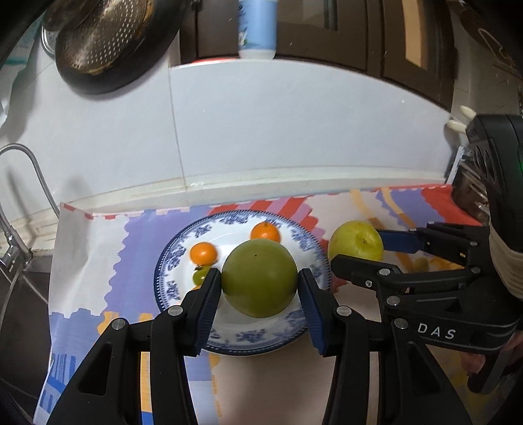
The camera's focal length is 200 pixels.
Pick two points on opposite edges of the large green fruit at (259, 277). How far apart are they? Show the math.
Actual size ≈ 4.8 cm
Edge pixels: (259, 238), (259, 318)
Size in pixels = 318 - 238 = 80 px
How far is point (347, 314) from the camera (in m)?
0.069
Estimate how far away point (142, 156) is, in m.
0.277
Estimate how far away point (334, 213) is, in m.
0.336
